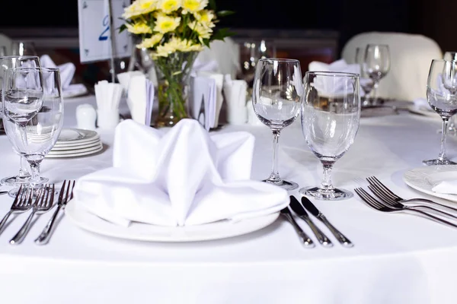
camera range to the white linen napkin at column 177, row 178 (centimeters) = 128
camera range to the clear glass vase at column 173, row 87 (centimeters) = 202
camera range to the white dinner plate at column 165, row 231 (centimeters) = 123
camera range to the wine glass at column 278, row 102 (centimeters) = 149
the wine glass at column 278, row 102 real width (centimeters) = 7
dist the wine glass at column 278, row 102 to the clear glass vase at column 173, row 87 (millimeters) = 561
